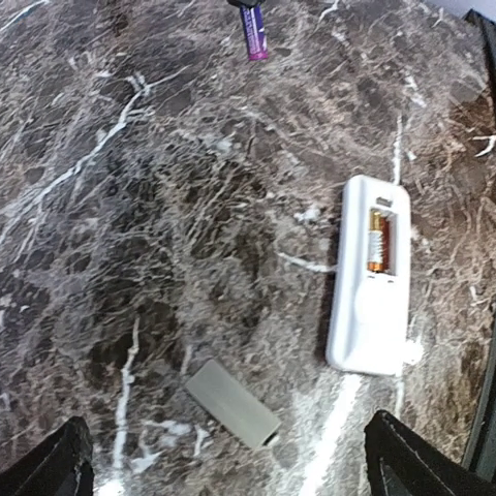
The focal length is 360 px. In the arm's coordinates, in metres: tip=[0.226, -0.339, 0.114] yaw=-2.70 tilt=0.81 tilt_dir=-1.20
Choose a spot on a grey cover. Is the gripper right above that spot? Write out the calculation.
Grey cover: at (231, 403)
Where the gripper would land: (217, 414)
Error right in the image: about 0.007 m
Error up in the image: about 0.006 m
Image right, in the arm's axes = (cos(yaw), sin(yaw)) = (cos(-2.70), sin(-2.70)) = (-0.904, -0.427)
Image up, in the arm's axes = (-sin(yaw), cos(yaw)) = (0.427, -0.904)
Move = error right * image right + error up * image up = 0.007 * (-0.904, -0.427) + 0.006 * (0.427, -0.904) = (-0.004, -0.008) m
Goal = tip + move = (0.226, -0.339) + (-0.004, -0.008) = (0.222, -0.347) m
Length of the move = sqrt((-0.004)^2 + (-0.008)^2) = 0.009 m
Lined up (within 0.02 m)? 0.009 < 0.02, so yes
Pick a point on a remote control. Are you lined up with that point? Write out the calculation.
Remote control: at (370, 274)
Where the gripper would land: (217, 414)
Error right in the image: about 0.092 m
Error up in the image: about 0.077 m
Image right, in the arm's axes = (cos(yaw), sin(yaw)) = (cos(-2.70), sin(-2.70)) = (-0.904, -0.427)
Image up, in the arm's axes = (-sin(yaw), cos(yaw)) = (0.427, -0.904)
Move = error right * image right + error up * image up = 0.092 * (-0.904, -0.427) + 0.077 * (0.427, -0.904) = (-0.050, -0.109) m
Goal = tip + move = (0.226, -0.339) + (-0.050, -0.109) = (0.176, -0.448) m
Length of the move = sqrt((-0.050)^2 + (-0.109)^2) = 0.120 m
Lined up (within 0.02 m)? 0.120 >= 0.02, so no
